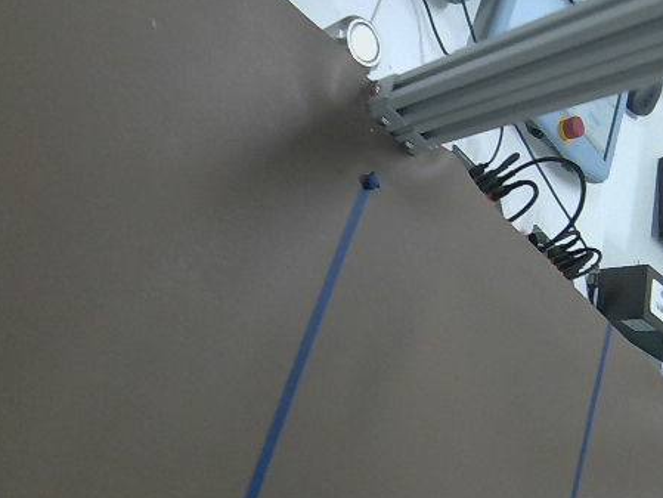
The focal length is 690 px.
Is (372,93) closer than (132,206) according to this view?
No

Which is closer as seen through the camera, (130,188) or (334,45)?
(130,188)

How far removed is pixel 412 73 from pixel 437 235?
14.5 centimetres

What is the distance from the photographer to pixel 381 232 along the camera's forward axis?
56.0cm

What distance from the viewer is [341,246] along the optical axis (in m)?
0.529

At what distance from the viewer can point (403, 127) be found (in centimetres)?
56.3

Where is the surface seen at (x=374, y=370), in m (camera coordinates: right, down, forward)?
(0.034, 0.095, 0.538)

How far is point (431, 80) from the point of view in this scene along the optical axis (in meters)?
0.512

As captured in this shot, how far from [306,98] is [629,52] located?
0.719 ft

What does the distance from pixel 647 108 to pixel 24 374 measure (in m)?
1.061

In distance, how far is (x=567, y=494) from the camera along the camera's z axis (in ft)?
2.317

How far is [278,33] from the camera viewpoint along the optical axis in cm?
50.9

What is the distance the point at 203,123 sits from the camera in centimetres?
45.6

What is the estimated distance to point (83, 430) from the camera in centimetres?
37.7

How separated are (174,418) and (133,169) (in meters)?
0.156

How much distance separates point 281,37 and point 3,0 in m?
0.197

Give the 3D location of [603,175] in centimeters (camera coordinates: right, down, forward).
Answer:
(37.7, -10.2, 98.0)

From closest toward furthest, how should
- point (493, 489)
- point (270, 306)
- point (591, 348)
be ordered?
1. point (270, 306)
2. point (493, 489)
3. point (591, 348)

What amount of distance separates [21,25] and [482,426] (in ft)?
1.589

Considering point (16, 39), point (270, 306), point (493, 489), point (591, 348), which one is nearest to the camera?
point (16, 39)

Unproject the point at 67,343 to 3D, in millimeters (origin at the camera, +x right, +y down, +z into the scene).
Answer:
(-148, 53, 377)

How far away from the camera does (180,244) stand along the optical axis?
43.4 cm

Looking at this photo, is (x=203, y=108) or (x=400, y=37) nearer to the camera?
(x=203, y=108)
